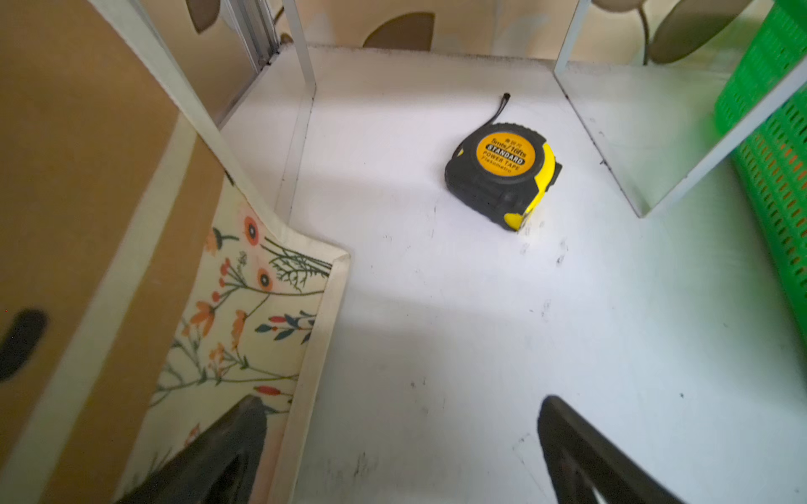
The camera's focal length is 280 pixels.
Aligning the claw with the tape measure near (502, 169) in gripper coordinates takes 73 millimeters right and 47 millimeters up.
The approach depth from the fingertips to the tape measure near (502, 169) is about 140 millimeters.
